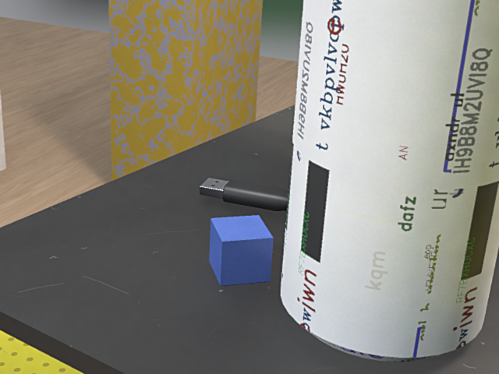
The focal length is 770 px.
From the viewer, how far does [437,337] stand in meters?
0.247

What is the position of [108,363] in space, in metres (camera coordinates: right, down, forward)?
(-0.045, 0.056, 0.246)

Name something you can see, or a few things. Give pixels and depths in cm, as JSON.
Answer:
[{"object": "USB stick", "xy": [246, 193], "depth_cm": 36.0}]

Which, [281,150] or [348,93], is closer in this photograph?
[348,93]

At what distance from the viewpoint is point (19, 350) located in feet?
1.839

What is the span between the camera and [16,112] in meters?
3.688

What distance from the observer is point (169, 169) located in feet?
1.321

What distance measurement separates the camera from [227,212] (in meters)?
0.357

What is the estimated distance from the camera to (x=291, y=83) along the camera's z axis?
445.1 cm

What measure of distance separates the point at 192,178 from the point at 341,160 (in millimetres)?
172

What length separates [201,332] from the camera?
26.5 cm

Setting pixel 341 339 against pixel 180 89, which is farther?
pixel 180 89

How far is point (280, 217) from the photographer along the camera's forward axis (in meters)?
0.355

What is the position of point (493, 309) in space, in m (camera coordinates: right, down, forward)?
(0.092, 0.046, 0.289)

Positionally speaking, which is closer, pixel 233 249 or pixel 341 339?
pixel 341 339

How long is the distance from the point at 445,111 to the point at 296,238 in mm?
68

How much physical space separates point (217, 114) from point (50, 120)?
1103 mm
